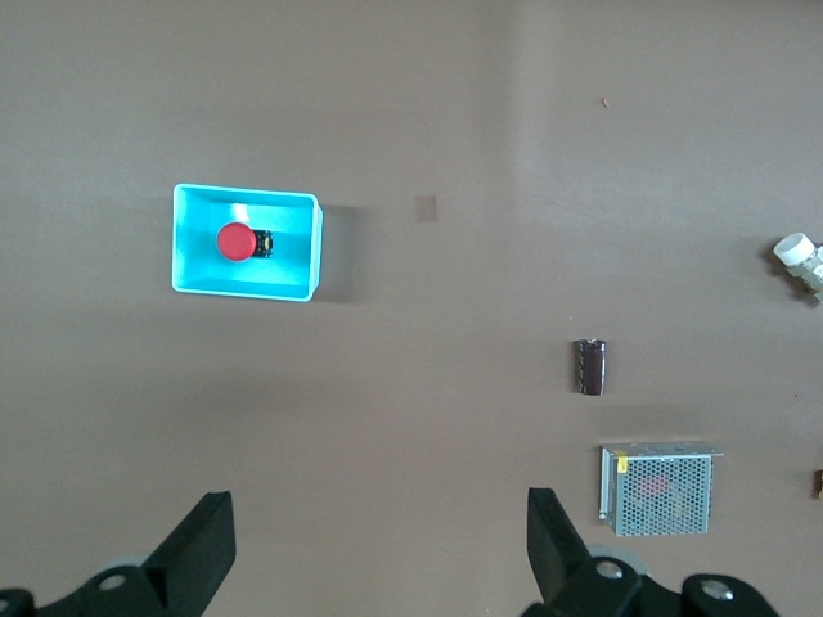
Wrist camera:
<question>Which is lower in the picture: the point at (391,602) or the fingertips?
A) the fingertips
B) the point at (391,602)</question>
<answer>B</answer>
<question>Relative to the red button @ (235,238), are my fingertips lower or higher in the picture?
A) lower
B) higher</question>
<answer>A</answer>
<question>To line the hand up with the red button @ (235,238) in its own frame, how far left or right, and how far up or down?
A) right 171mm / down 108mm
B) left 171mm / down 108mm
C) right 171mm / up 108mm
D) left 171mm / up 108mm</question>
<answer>D</answer>
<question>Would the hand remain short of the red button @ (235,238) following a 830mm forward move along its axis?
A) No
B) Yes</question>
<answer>A</answer>
